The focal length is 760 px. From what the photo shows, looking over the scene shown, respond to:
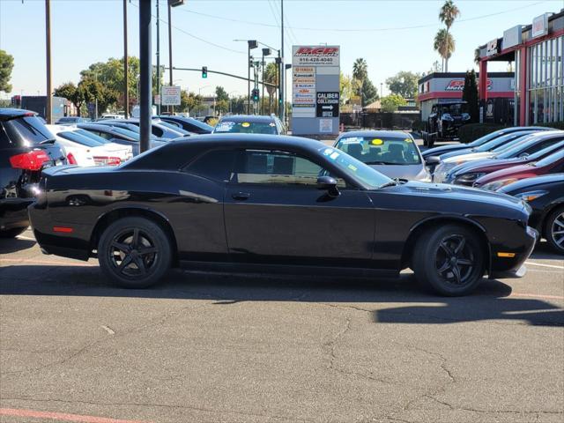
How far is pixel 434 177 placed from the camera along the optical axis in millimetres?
17203

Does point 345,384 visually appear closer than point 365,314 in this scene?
Yes

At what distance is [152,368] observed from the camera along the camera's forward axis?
16.9 feet

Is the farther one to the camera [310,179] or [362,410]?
[310,179]

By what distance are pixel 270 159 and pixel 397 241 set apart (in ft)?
4.78

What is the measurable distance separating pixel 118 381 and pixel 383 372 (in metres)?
1.77

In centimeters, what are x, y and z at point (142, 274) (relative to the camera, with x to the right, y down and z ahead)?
(-136, 62, 739)

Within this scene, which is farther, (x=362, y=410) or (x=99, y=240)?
(x=99, y=240)

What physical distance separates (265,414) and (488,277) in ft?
12.0

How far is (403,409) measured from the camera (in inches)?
177

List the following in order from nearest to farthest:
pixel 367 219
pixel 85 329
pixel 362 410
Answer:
pixel 362 410
pixel 85 329
pixel 367 219

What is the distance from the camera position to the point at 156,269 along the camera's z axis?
737 centimetres

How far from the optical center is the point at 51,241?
7582mm

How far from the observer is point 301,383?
4.90m

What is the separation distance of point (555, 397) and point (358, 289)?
3.08 meters

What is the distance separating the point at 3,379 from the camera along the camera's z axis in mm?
4945

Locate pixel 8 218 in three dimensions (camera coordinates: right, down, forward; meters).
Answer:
(-3.18, 0.08, 8.80)

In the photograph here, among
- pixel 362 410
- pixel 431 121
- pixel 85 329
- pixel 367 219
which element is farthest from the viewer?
pixel 431 121

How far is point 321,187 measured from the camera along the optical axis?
7.21 m

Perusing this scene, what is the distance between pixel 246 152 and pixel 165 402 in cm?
336

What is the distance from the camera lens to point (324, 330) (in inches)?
240

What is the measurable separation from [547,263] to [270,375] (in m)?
5.62

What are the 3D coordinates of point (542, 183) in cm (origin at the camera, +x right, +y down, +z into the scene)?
(353, -38, 1027)
